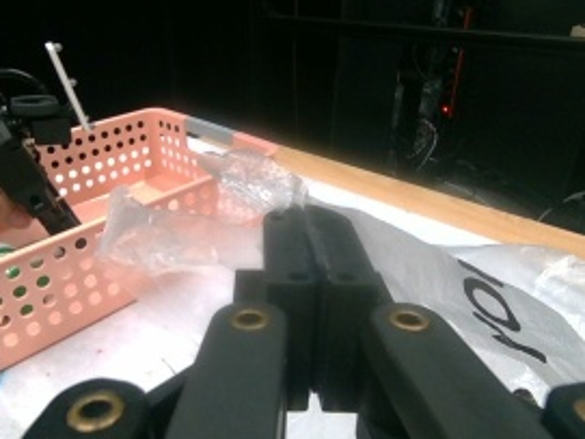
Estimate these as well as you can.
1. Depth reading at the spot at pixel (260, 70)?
Roughly 4.9 feet.
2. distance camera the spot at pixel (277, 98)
Roughly 5.1 feet.
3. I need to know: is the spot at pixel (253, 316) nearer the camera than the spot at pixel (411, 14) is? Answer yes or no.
Yes.
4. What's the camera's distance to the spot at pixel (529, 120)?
Roughly 5.6 feet.
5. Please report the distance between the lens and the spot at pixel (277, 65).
Roughly 5.0 feet.
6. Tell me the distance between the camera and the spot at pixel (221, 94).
Roughly 5.1 feet.
